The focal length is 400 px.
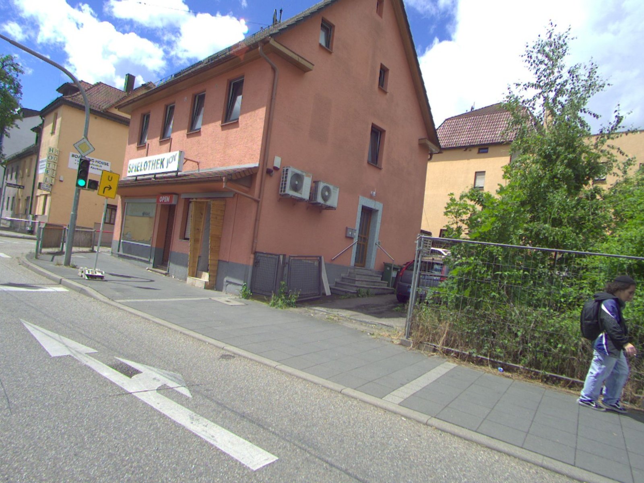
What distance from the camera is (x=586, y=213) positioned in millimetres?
7561

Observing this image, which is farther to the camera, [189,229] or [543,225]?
[189,229]

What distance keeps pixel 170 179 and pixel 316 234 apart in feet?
16.1

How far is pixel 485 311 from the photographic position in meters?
6.94

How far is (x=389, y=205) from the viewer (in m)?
15.1

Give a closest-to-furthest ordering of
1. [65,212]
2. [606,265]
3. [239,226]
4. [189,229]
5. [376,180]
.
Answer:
1. [606,265]
2. [239,226]
3. [189,229]
4. [376,180]
5. [65,212]

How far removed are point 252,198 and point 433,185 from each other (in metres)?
27.4

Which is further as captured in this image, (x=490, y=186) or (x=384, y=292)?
(x=490, y=186)

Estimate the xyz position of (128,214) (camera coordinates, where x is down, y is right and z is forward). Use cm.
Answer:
(-108, -810, 1655)

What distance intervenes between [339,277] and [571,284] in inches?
270

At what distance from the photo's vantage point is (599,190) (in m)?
7.54

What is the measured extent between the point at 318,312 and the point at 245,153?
4787mm

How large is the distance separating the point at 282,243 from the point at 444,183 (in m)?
26.2

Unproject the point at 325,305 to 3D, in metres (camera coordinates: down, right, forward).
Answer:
(1.66, 0.09, 10.65)

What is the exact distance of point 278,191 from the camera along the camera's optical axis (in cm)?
1116

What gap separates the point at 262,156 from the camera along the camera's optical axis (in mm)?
10675

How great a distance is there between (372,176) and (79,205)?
2148 centimetres

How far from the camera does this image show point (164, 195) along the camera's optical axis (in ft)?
47.0

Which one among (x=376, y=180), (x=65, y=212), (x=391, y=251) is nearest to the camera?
(x=376, y=180)

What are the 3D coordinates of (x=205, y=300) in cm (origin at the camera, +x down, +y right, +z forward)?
(134, -275, 927)

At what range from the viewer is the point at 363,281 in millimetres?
13203

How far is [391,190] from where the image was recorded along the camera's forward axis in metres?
15.2

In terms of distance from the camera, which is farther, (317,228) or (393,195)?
(393,195)
